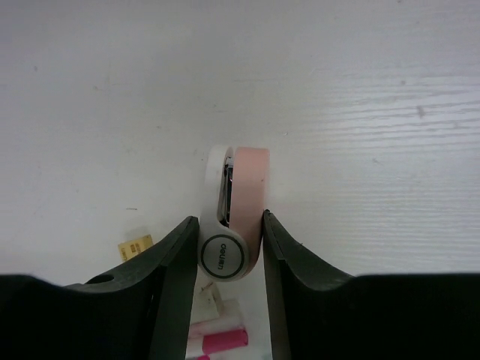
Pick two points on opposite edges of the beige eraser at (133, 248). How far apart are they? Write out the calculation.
Physical span: about 2.4 cm
Edges: (120, 253), (152, 242)
Span in pixels = sqrt((152 - 120)^2 + (253 - 242)^2) = 34 px
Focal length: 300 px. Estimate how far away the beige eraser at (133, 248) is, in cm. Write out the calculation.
Depth = focal length * physical span / span in pixels = 300 * 2.4 / 34 = 21.2 cm
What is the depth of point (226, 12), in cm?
20.1
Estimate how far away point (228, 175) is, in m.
0.14
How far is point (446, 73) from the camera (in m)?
0.17
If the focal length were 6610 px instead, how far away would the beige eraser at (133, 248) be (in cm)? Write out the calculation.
Depth = focal length * physical span / span in pixels = 6610 * 2.4 / 34 = 466.6 cm
